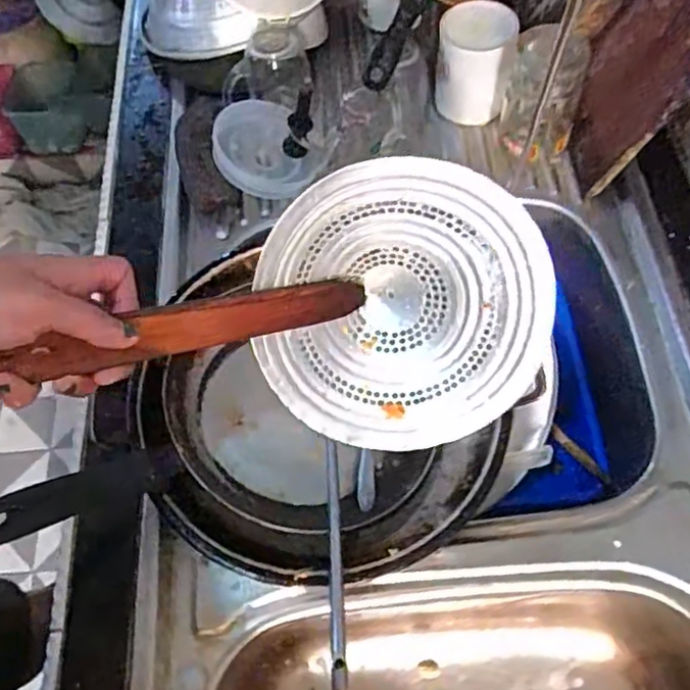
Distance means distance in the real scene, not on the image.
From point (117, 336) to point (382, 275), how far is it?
194mm

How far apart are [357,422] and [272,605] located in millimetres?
168

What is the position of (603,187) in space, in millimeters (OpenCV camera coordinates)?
(263, -160, 662)

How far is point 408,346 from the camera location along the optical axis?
0.480 m

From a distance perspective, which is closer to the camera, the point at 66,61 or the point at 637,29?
the point at 637,29

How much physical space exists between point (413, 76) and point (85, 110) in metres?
1.243

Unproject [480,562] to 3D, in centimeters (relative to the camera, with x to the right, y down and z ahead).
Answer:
(10.8, 17.4, 52.0)

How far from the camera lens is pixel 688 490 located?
0.534 metres

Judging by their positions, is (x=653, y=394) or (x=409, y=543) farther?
(x=653, y=394)

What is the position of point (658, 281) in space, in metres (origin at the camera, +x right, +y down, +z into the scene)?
(0.301, -0.061, 0.624)

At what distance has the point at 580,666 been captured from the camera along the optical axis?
1.973 feet

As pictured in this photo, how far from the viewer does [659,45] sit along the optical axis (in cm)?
58.9

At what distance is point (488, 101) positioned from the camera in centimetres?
71.2

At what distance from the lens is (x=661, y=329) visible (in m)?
0.606

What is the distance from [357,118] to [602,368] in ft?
1.151

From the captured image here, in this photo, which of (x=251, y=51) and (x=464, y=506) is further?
(x=251, y=51)

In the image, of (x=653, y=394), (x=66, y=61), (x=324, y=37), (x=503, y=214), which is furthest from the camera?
(x=66, y=61)

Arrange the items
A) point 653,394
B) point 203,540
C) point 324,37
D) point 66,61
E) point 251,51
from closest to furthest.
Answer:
point 203,540 < point 653,394 < point 251,51 < point 324,37 < point 66,61

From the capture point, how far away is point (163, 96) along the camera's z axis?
0.781m

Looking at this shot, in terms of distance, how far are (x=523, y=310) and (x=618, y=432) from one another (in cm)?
26.6

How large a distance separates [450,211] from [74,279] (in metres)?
0.233

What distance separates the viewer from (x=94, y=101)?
163.4 cm

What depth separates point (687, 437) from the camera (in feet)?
1.831
